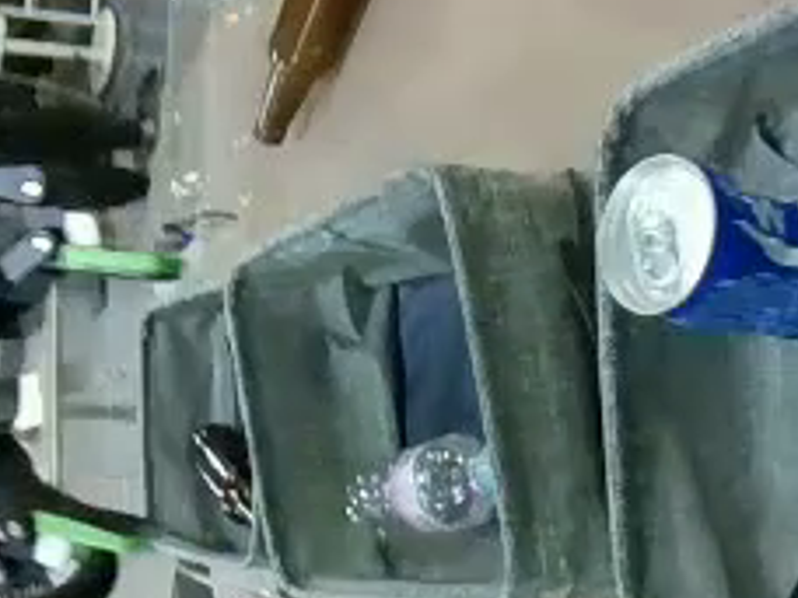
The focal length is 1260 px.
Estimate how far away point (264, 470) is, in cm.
80.2
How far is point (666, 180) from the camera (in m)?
0.398
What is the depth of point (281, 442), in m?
0.814
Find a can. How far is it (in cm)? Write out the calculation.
Position in the image: (761, 250)
Edges: (750, 334), (779, 200)
Size in the image = √((779 - 750)² + (334 - 200)²) = 137 px
True size ≈ 4.6 cm
Distance from the camera = focal length × true size / size in the image = 1260 × 4.6 / 137 = 42.3 cm
